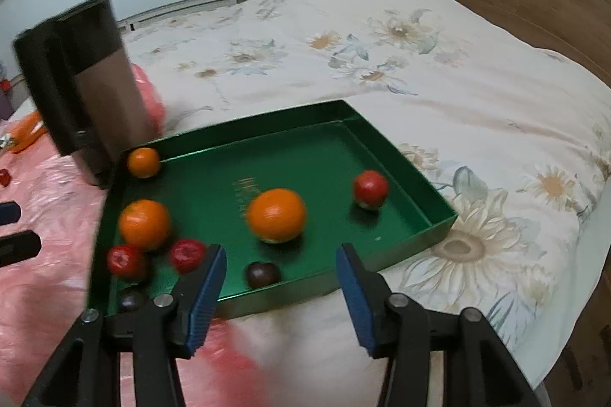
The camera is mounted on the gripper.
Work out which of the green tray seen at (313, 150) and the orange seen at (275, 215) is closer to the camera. the orange
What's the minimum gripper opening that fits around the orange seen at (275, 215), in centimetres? approx. 4.5 centimetres
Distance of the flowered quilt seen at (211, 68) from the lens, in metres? approx. 0.514 metres
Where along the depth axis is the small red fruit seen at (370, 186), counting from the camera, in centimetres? approx. 21.2 centimetres
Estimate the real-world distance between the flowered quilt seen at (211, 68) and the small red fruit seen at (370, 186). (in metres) approx. 0.449 metres
